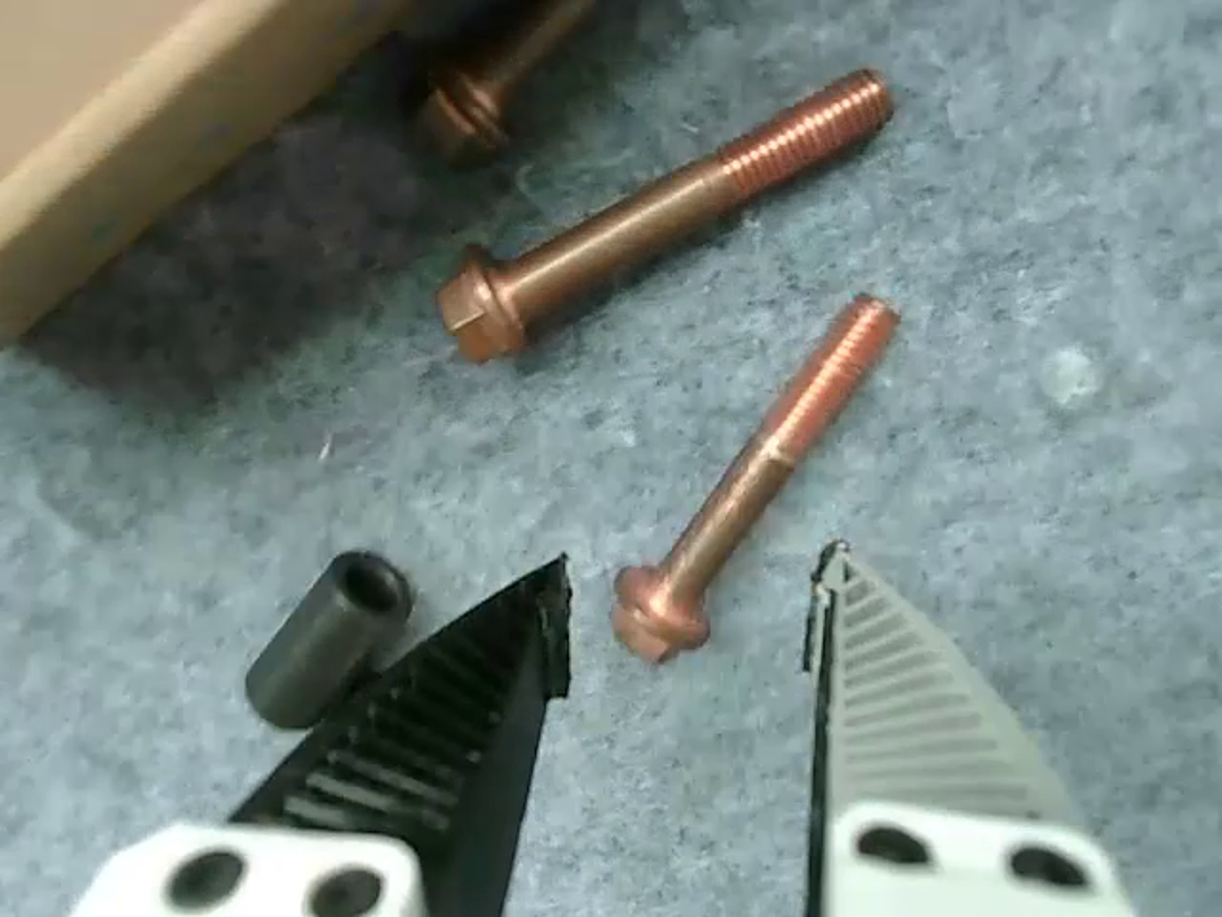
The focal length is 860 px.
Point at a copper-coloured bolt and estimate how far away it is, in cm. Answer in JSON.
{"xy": [493, 300], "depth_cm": 13.3}
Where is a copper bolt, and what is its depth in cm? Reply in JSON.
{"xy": [659, 619], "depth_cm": 16.2}
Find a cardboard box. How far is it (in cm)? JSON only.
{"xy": [128, 96], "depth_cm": 8.8}
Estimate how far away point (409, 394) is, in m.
0.16
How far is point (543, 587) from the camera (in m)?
0.13
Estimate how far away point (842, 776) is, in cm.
8.5
